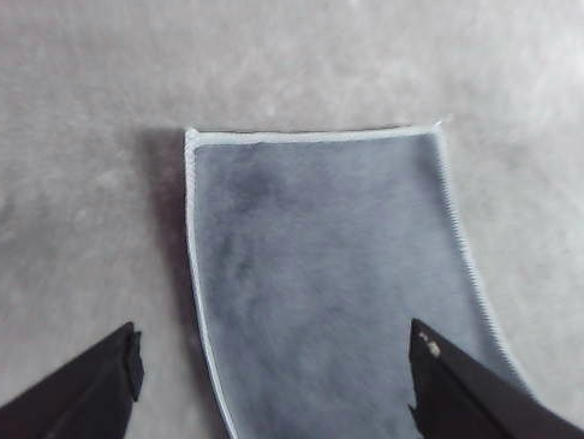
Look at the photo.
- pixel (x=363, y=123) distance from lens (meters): 0.403
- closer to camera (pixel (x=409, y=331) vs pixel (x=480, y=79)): pixel (x=409, y=331)
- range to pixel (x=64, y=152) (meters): 0.252
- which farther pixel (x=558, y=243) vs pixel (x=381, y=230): pixel (x=558, y=243)
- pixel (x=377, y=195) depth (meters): 0.385
